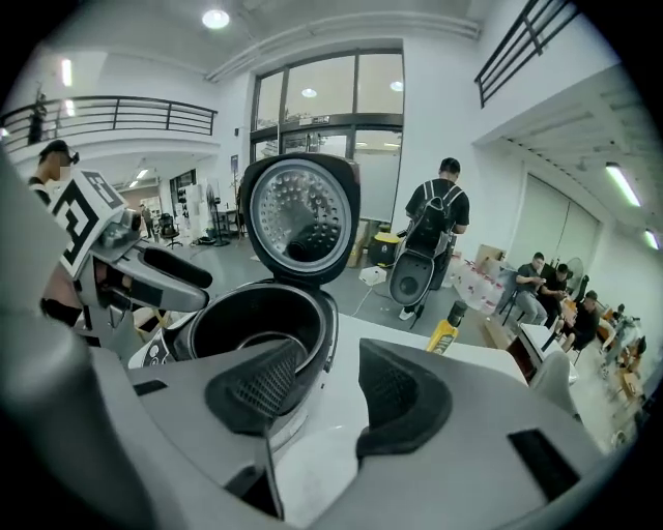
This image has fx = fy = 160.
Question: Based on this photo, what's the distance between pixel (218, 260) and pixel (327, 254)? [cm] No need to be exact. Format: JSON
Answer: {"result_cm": 307}

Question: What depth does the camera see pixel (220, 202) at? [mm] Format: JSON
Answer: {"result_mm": 3164}

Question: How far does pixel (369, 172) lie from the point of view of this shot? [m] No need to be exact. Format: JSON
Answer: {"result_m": 2.66}

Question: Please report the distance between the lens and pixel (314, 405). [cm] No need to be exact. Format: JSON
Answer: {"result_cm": 27}

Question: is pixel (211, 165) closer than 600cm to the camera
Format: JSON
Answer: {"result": true}

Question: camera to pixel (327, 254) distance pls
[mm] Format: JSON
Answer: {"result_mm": 320}

